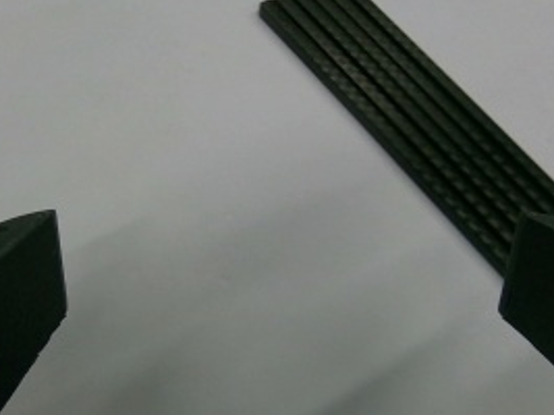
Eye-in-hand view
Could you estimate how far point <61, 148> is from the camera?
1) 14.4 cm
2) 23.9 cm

1

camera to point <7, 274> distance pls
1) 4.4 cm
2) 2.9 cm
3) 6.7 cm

3

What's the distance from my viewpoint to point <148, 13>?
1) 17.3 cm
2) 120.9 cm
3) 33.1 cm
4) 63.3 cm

1

